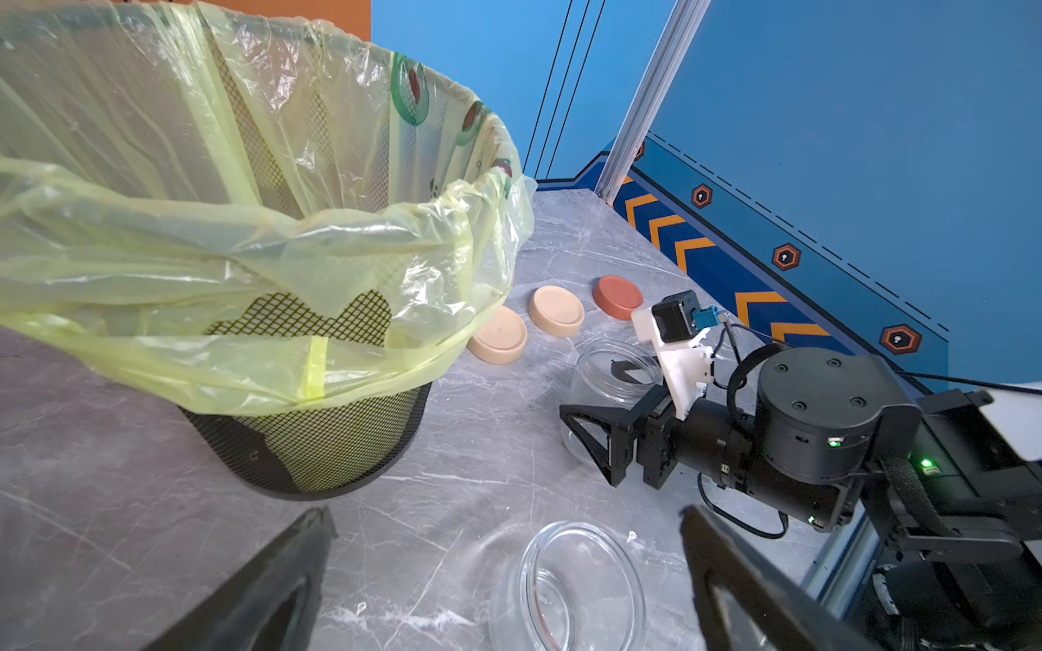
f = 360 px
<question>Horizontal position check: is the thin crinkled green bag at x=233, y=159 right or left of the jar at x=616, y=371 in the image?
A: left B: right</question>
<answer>A</answer>
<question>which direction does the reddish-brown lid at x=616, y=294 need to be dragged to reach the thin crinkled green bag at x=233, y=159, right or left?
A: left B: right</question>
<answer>A</answer>
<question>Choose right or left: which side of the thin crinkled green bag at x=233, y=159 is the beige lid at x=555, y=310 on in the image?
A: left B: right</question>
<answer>B</answer>
